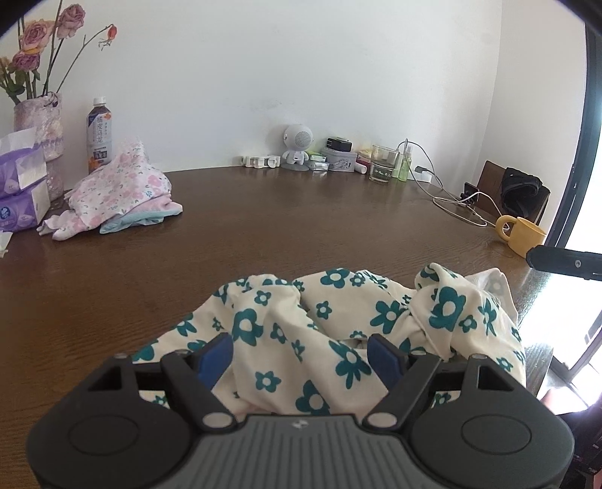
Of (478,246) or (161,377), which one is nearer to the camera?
(161,377)

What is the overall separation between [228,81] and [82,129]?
1.264 ft

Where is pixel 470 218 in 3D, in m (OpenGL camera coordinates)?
(0.477, 0.153, -0.675)

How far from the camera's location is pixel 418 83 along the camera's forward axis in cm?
85.7

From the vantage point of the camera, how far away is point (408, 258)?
15.76 inches

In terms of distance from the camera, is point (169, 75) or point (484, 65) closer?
point (169, 75)

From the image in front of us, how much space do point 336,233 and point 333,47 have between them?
2.147ft

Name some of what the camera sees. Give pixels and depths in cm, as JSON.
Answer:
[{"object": "dark brown wooden table", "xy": [301, 218], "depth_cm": 46.1}]

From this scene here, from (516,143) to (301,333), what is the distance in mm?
1731

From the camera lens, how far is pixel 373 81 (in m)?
0.773

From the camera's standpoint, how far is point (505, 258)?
0.488 m

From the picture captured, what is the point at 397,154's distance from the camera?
0.771m

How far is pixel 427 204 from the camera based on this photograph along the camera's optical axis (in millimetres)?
688

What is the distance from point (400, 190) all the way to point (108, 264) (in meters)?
0.738

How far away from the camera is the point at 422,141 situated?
1.043m

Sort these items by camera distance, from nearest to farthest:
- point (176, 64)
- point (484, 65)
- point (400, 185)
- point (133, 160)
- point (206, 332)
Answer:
point (206, 332)
point (133, 160)
point (176, 64)
point (400, 185)
point (484, 65)

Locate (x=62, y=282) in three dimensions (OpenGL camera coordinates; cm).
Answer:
(-27.7, -1.1, -23.6)

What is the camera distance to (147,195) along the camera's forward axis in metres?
0.364
